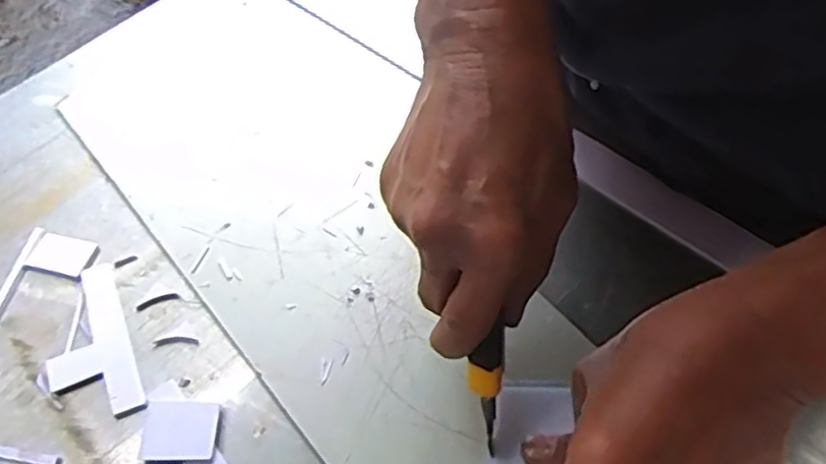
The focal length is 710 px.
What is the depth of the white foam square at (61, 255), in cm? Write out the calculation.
Endpoints: (33, 248), (92, 262)
Actual size ≈ 3.6 cm
Apparent size = √((92 − 33)² + (262 − 248)²) = 61 px
Depth = focal length × actual size / apparent size = 710 × 3.6 / 61 = 41.9 cm
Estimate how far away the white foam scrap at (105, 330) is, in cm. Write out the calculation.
Endpoints: (85, 269), (122, 415)
Actual size ≈ 8.1 cm
Apparent size = √((122 − 85)² + (415 − 269)²) = 151 px
Depth = focal length × actual size / apparent size = 710 × 8.1 / 151 = 38.1 cm
